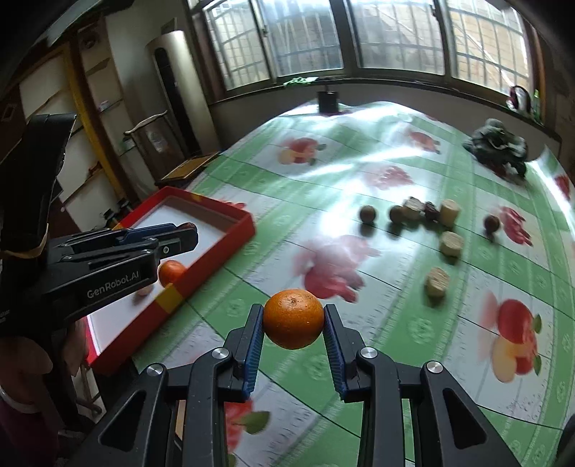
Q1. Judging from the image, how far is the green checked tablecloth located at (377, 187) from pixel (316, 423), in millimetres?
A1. approx. 304 mm

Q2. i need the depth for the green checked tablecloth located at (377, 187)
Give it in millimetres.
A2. approx. 300 mm

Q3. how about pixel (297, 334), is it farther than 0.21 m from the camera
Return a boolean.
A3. false

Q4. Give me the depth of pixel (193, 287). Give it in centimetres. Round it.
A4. approx. 22 cm

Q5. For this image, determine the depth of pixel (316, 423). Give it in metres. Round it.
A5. approx. 0.12 m

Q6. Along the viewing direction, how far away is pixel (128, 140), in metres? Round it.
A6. approx. 1.37 m

